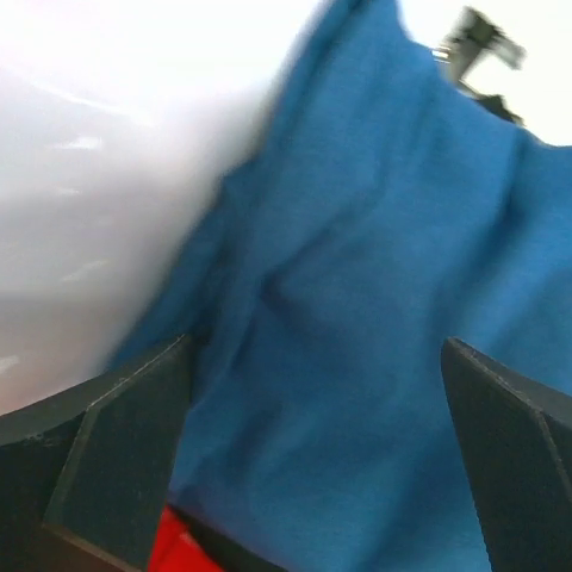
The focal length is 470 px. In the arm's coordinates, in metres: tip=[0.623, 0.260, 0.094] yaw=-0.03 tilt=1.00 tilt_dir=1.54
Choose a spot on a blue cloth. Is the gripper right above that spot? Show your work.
Blue cloth: pixel (396, 221)
Going straight down, the gripper lands at: (315, 346)
Error right in the picture ≈ 0.028 m
Error up in the picture ≈ 0.042 m
Picture right, in the arm's axes = (cos(yaw), sin(yaw)) = (cos(-0.03), sin(-0.03)) = (1.000, -0.030)
Picture up, in the arm's axes = (-sin(yaw), cos(yaw)) = (0.030, 1.000)
Move = error right × picture right + error up × picture up = 0.028 × (1.000, -0.030) + 0.042 × (0.030, 1.000) = (0.029, 0.041) m
Target = tip + move = (0.623, 0.260) + (0.029, 0.041) = (0.652, 0.301) m
Distance to move = √(0.029² + 0.041²) = 0.050 m
Lined up (within 0.02 m)? 0.050 ≥ 0.02, so no
